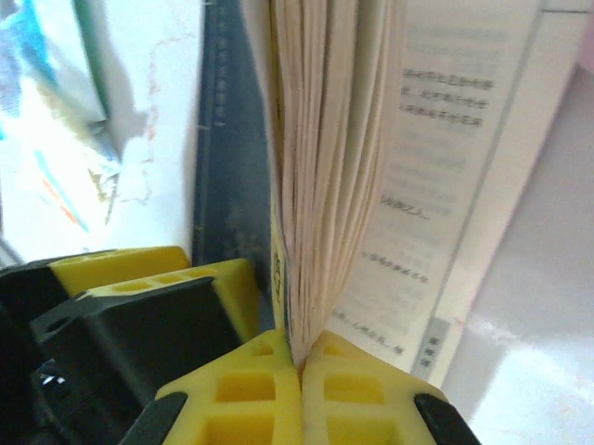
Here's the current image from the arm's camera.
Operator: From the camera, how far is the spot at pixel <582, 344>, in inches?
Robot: Looks like 4.3 inches.
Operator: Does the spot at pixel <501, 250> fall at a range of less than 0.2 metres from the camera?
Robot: Yes.
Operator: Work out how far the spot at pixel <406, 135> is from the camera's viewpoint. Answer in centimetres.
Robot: 12.3 centimetres.
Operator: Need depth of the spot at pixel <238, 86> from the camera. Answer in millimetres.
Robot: Somewhere near 143 millimetres.
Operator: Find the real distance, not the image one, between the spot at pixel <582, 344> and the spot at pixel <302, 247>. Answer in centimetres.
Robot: Looks like 9.9 centimetres.
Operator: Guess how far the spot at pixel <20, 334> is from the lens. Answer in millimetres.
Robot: Depth: 114 millimetres.
